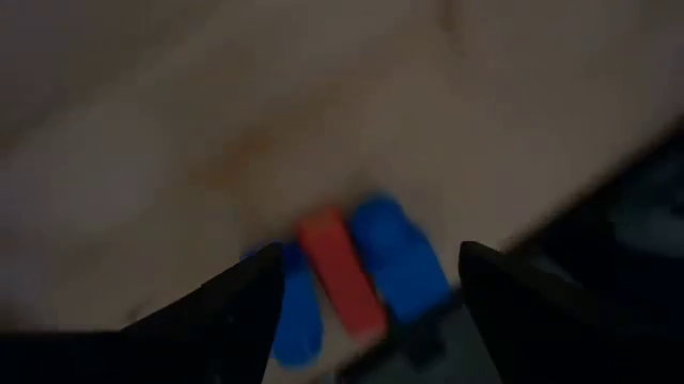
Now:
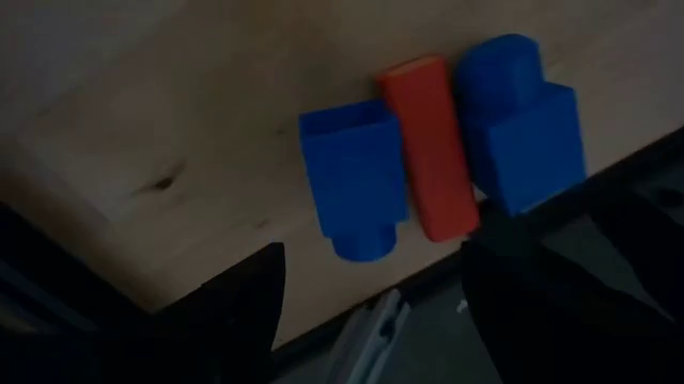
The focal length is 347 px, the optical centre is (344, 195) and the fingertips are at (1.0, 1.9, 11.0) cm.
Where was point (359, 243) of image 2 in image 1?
[295, 351]
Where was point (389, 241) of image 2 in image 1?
[316, 347]
